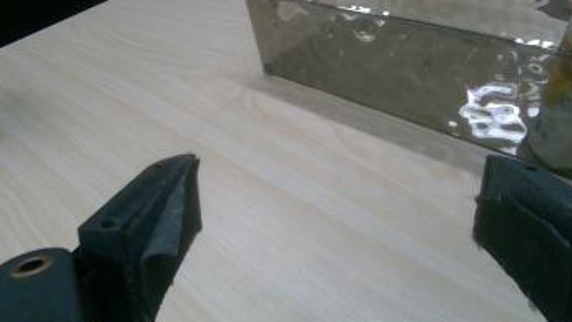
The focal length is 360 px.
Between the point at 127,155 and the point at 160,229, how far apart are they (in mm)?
225

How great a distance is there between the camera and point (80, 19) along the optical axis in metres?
0.504

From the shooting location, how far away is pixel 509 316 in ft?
0.522

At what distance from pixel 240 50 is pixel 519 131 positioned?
0.873 feet

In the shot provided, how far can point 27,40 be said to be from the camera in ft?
1.566

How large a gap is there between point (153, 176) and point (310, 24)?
20.0cm

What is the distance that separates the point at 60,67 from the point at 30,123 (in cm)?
10.2

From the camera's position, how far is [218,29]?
1.355 ft

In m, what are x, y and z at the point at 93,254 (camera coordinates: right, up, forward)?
(-0.034, -0.017, 0.067)

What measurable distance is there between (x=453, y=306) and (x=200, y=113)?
0.229 meters

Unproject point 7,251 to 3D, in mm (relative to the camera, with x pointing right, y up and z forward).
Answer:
(-173, -56, 235)

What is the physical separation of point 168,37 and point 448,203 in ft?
1.167

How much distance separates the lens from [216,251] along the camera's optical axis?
20.9 cm

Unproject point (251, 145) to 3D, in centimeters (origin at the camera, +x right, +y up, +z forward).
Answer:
(-2.5, 1.2, 26.6)

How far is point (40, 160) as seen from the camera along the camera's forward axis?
0.295 metres

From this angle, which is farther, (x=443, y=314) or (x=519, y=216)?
(x=443, y=314)

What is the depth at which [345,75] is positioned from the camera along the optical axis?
0.263m

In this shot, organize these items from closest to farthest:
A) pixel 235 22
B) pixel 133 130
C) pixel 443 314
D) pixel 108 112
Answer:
1. pixel 443 314
2. pixel 133 130
3. pixel 108 112
4. pixel 235 22

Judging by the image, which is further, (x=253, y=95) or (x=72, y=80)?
(x=72, y=80)

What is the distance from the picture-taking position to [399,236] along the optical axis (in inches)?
7.69

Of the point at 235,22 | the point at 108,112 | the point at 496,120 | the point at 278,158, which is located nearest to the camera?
the point at 496,120

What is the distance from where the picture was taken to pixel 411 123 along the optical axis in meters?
0.254

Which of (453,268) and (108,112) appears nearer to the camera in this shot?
(453,268)
